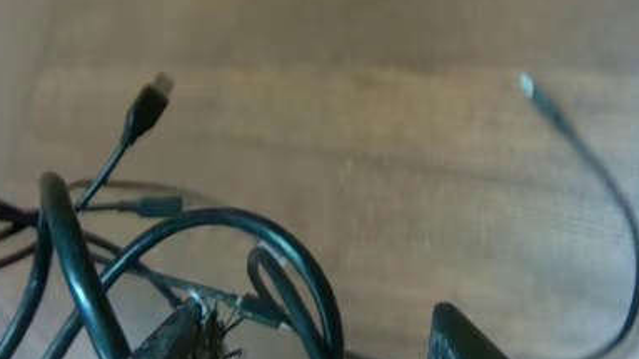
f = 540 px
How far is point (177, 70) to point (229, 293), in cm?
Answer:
28.3 cm
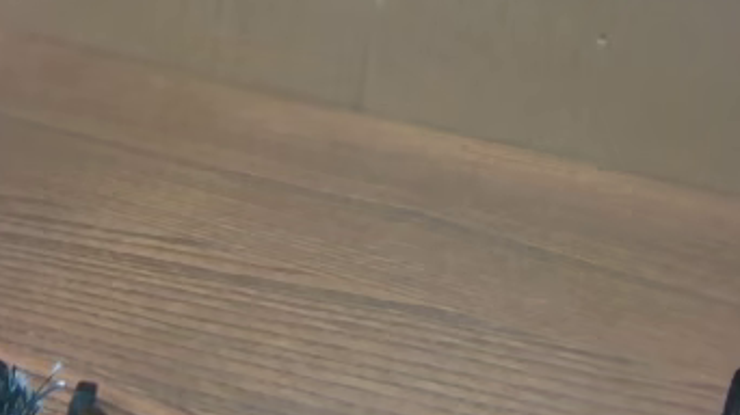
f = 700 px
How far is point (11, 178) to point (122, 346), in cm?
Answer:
18.9 cm
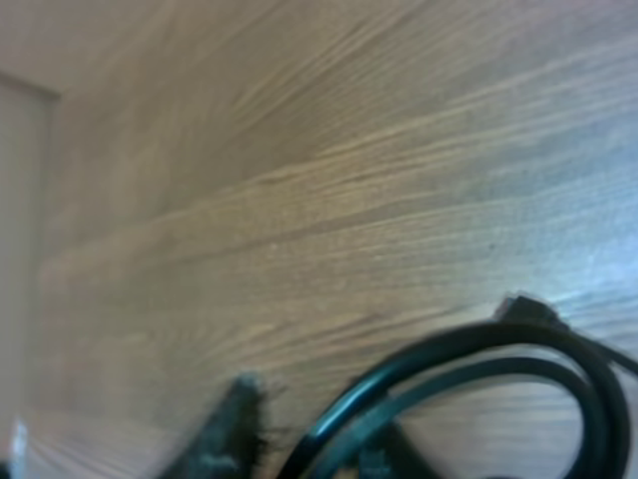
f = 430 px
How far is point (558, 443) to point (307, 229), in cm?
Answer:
26.7 cm
